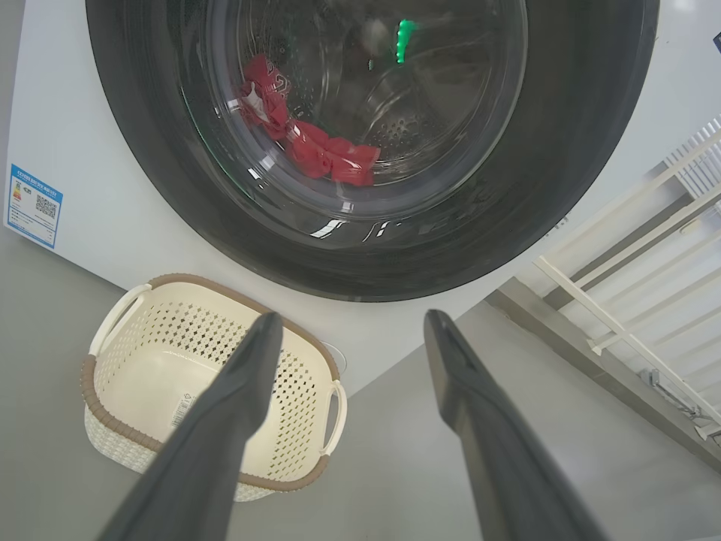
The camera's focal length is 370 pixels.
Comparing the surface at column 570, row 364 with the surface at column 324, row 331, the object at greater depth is the surface at column 570, row 364.
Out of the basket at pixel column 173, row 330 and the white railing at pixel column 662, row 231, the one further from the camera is the white railing.
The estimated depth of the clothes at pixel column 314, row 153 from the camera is 0.49 m.
